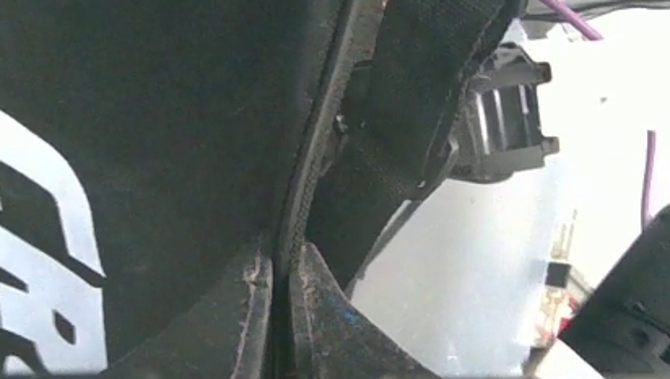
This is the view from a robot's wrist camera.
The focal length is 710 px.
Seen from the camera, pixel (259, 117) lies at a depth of fourteen centimetres.
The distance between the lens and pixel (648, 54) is forty-two centimetres.
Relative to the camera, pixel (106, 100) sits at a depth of sixteen centimetres.
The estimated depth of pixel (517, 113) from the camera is forty-three centimetres.
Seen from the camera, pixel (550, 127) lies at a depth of forty-four centimetres.
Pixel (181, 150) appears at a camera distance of sixteen centimetres.
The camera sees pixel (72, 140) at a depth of eighteen centimetres.
